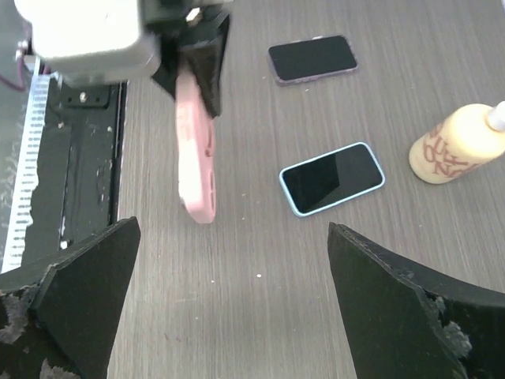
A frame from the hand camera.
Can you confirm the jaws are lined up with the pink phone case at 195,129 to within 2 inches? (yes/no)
yes

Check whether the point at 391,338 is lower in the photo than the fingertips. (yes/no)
yes

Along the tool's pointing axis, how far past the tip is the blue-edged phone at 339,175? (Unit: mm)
about 256 millimetres

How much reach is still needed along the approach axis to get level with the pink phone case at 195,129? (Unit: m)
about 0.093 metres

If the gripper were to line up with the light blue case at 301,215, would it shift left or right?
right

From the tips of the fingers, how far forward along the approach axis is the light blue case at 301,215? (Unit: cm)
about 19.7 centimetres

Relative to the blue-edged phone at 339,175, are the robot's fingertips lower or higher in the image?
lower

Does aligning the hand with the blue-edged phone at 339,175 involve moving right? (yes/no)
yes

